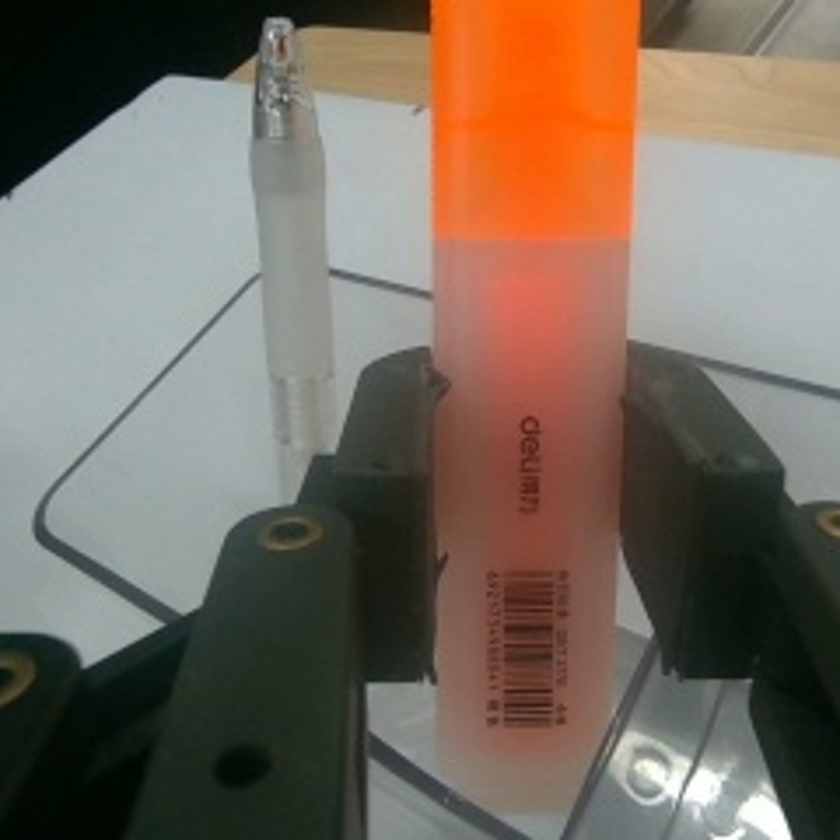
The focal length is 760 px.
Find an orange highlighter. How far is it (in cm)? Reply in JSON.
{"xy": [530, 57], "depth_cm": 7.8}
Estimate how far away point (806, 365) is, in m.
0.22
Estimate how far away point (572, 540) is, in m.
0.09
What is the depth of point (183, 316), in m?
0.31
